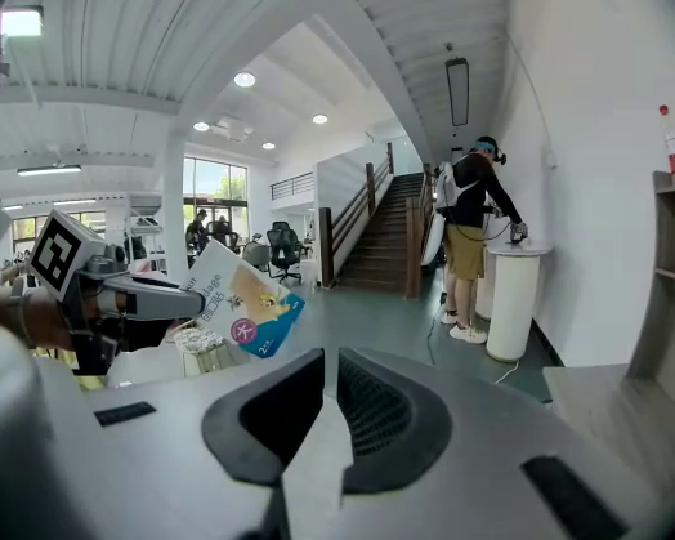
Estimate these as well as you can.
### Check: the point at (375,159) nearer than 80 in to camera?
No

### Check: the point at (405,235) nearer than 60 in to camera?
No

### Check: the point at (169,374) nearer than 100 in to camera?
Yes

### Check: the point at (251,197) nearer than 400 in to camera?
Yes

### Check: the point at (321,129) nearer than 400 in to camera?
Yes

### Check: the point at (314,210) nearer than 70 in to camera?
No

